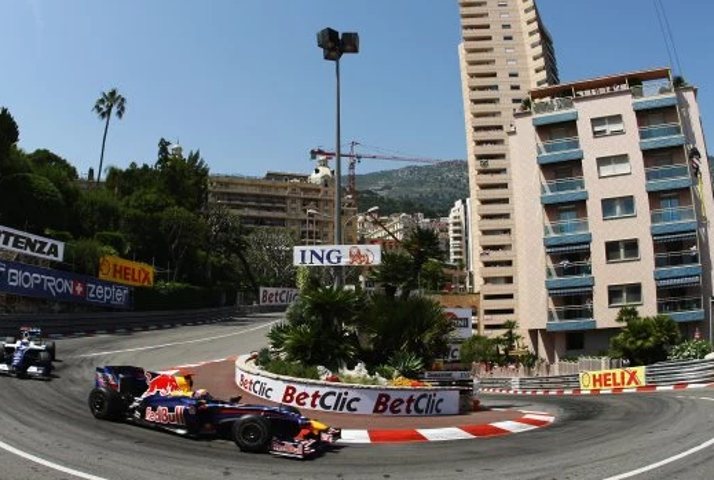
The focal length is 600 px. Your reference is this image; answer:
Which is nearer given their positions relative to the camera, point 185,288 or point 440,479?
point 440,479

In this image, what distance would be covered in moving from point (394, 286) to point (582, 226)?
27.2 meters

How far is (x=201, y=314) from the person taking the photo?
187ft

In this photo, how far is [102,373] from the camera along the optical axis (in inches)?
490

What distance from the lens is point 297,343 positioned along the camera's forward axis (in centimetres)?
1783

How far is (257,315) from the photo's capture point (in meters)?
68.6

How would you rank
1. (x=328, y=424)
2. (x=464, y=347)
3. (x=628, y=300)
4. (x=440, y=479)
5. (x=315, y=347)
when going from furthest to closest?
1. (x=464, y=347)
2. (x=628, y=300)
3. (x=315, y=347)
4. (x=328, y=424)
5. (x=440, y=479)

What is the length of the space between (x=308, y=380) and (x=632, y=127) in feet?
123

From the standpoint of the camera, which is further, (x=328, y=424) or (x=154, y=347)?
(x=154, y=347)

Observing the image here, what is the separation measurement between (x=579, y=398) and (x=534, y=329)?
21.2m

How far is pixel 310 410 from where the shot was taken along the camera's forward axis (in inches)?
598

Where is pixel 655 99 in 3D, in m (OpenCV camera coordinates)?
(21.37, -10.06, 43.73)

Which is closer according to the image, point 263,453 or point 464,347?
point 263,453

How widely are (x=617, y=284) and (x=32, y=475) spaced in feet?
138

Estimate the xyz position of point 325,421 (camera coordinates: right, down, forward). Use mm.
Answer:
(-753, 4288, 14100)

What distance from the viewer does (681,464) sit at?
8944 mm

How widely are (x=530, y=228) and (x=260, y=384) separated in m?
33.5

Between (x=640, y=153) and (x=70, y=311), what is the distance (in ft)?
137

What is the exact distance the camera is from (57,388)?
15.3 meters

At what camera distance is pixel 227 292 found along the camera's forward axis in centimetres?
7120

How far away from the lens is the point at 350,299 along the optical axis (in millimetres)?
18729

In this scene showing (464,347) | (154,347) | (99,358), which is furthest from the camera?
(464,347)

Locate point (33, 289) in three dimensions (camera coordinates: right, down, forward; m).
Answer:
(-20.03, 3.07, 36.27)
